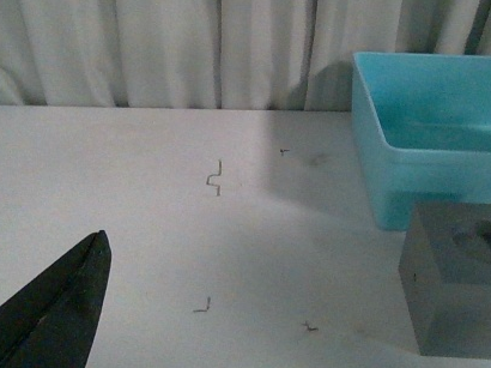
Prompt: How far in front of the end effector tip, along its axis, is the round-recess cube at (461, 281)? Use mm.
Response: I'd say 152 mm.

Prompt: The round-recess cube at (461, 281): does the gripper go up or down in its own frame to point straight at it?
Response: Move the gripper down.

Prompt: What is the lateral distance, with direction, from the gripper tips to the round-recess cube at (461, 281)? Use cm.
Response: About 13 cm right.

